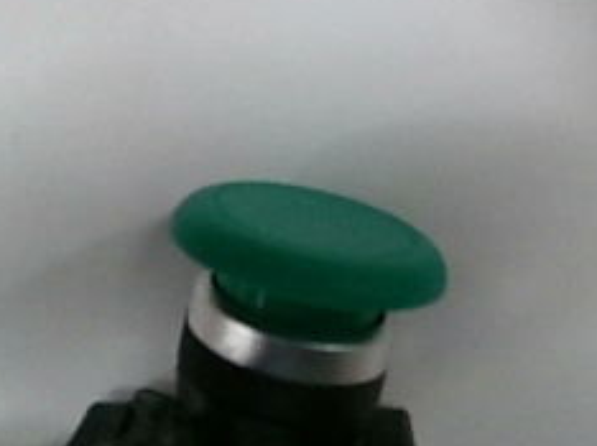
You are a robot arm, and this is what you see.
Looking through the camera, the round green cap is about 14.7 centimeters away.
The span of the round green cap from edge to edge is 2.3 centimeters.
